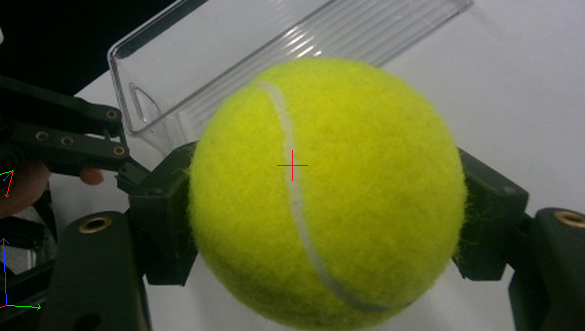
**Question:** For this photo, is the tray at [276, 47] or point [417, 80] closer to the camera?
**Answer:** Point [417, 80]

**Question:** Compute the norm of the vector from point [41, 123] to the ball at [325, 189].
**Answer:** 0.179 m

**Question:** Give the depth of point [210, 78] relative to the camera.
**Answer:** 0.286 m

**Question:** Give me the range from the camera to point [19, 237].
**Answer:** 1.154 m

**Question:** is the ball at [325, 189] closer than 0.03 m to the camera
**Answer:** No

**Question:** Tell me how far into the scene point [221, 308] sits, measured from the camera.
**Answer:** 0.187 m

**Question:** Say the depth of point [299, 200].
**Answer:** 0.056 m

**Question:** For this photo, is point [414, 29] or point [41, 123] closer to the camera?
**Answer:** Point [41, 123]

